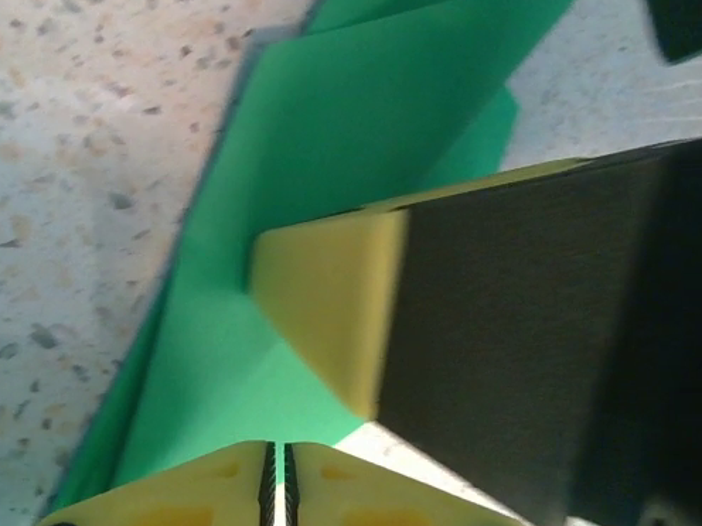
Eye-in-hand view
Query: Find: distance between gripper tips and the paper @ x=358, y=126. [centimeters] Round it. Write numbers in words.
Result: eight centimetres
